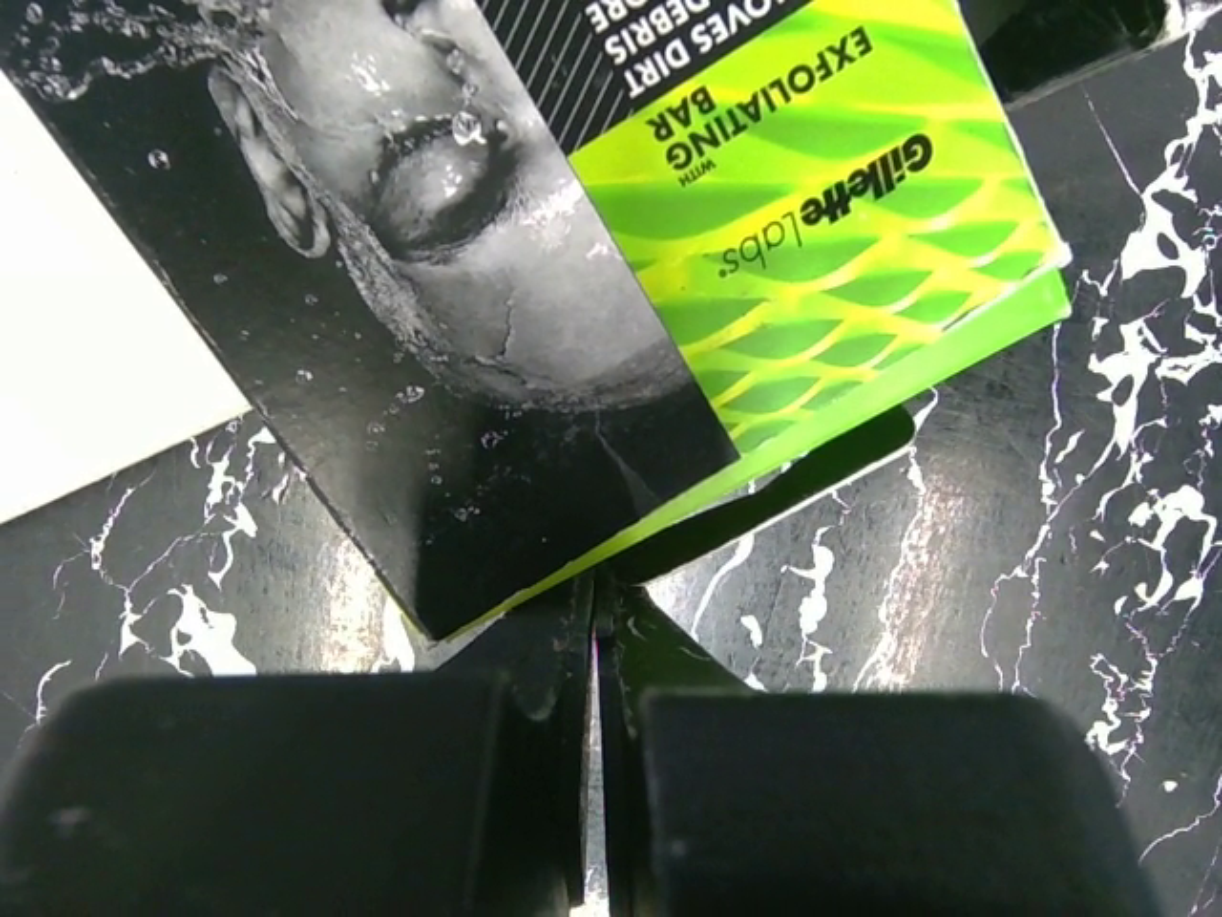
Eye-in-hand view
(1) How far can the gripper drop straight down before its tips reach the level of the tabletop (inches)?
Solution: 2.8
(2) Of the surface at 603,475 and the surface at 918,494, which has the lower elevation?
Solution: surface at 918,494
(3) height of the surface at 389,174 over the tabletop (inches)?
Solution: 5.0
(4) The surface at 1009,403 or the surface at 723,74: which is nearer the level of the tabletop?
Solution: surface at 1009,403
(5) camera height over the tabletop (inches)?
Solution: 8.3
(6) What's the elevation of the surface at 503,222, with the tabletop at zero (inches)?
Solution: 4.9
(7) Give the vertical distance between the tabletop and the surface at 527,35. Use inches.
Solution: 4.9
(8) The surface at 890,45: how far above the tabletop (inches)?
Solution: 4.8
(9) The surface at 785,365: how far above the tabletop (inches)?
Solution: 4.8
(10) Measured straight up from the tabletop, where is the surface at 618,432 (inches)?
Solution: 4.9
